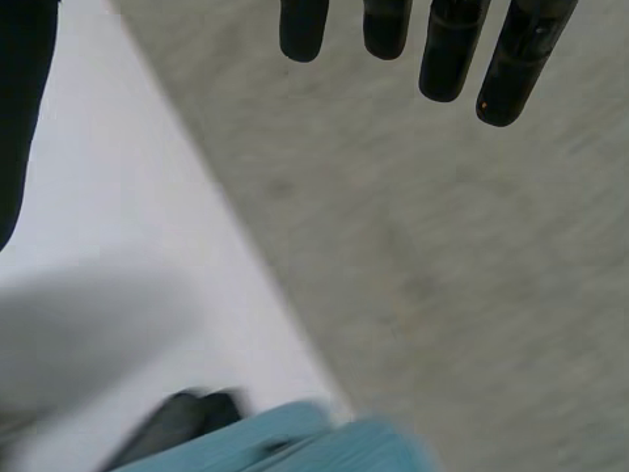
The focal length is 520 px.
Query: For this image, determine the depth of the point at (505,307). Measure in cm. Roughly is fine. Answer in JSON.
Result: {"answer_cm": 58}
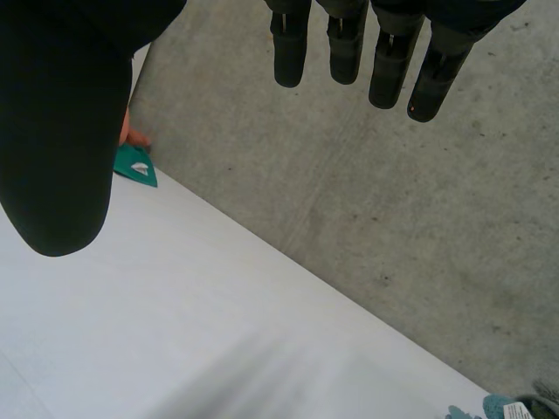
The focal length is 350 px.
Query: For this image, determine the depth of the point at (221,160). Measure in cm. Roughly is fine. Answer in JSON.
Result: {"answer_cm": 82}
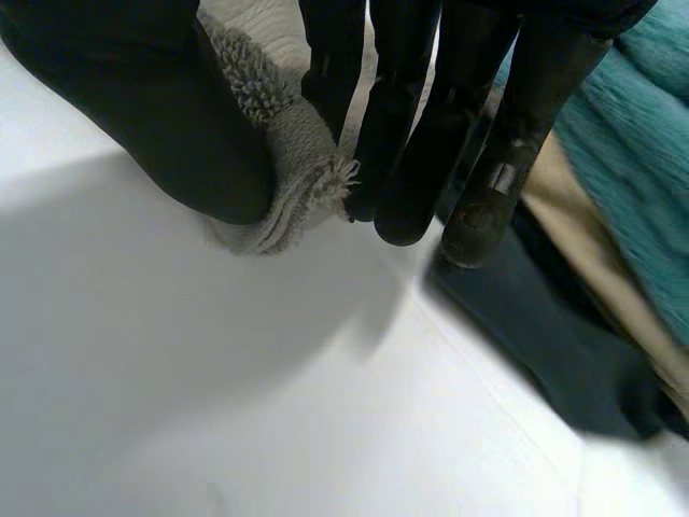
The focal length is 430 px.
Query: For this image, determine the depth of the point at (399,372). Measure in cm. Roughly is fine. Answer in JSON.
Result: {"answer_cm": 15}
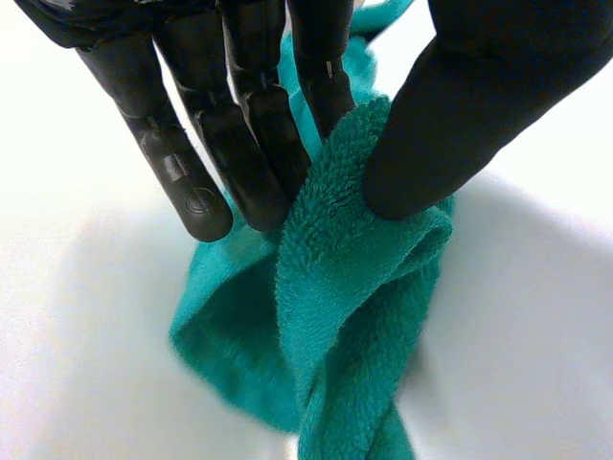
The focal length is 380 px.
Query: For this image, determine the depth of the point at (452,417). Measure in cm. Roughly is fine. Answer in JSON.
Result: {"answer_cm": 11}
